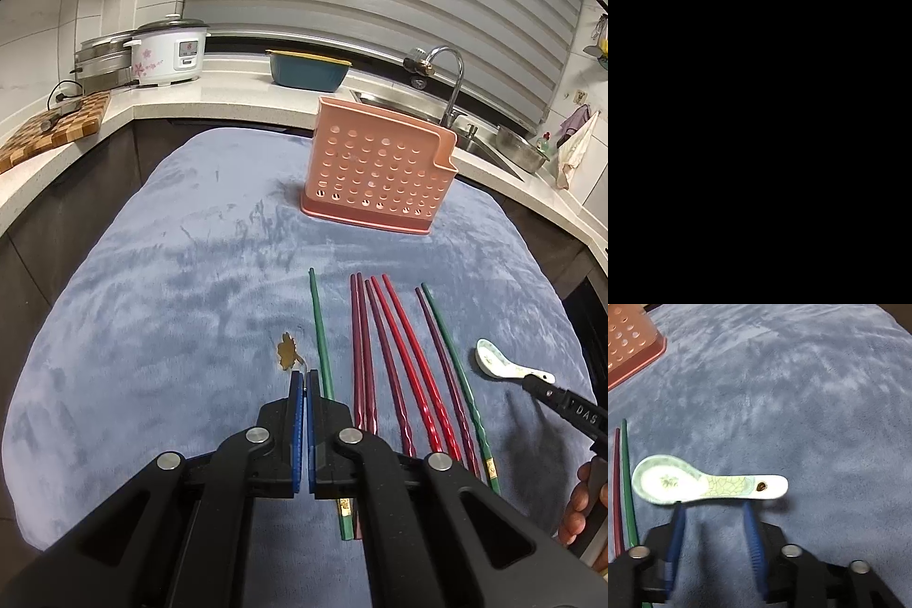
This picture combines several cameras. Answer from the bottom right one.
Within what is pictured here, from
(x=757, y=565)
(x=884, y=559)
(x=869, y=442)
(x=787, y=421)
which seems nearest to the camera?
(x=757, y=565)

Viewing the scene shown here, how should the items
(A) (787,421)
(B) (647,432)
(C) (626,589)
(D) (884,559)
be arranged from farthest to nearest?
1. (B) (647,432)
2. (A) (787,421)
3. (D) (884,559)
4. (C) (626,589)

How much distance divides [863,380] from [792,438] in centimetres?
7.6

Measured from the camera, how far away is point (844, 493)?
0.13m

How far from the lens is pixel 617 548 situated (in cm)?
14.2

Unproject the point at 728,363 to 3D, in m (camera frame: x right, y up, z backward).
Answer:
(-0.028, 0.089, -0.208)

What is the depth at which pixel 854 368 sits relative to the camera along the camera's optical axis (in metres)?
0.17

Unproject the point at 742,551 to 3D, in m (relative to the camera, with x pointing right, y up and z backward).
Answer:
(-0.008, -0.055, -0.126)

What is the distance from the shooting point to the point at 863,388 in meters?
0.16

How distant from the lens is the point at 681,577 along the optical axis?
12.6 centimetres

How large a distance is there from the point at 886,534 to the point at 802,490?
58mm

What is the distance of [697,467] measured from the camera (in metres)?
0.16

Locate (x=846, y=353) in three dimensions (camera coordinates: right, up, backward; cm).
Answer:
(7.9, 8.7, -17.7)

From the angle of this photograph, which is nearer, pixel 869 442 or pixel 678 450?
pixel 869 442

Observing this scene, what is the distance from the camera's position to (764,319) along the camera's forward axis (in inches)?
9.09

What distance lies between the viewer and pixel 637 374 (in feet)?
0.86

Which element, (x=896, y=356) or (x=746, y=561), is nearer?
(x=746, y=561)

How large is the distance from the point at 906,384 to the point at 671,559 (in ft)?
0.62

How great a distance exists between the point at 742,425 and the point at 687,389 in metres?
0.08

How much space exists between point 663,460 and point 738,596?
0.11 meters

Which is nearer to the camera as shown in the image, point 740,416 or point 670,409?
point 740,416

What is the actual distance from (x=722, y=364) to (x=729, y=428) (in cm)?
7.8

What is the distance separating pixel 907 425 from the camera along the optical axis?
0.13 metres
